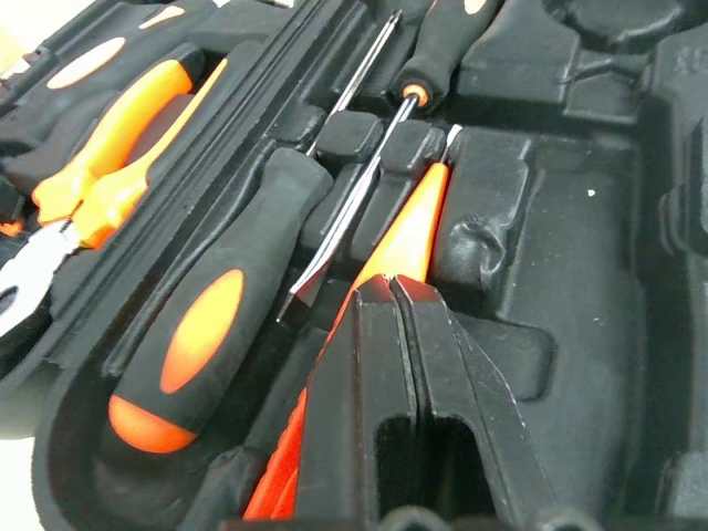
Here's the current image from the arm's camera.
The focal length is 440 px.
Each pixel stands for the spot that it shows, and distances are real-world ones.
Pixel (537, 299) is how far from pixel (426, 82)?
3.1 inches

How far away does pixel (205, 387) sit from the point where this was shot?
3.9 inches

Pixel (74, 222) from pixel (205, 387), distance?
2.9 inches

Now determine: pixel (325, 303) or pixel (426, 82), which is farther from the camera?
Pixel (426, 82)

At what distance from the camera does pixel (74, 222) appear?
5.3 inches

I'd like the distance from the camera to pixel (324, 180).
5.0 inches

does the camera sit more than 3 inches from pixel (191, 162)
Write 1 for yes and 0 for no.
1

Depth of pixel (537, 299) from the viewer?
4.4 inches

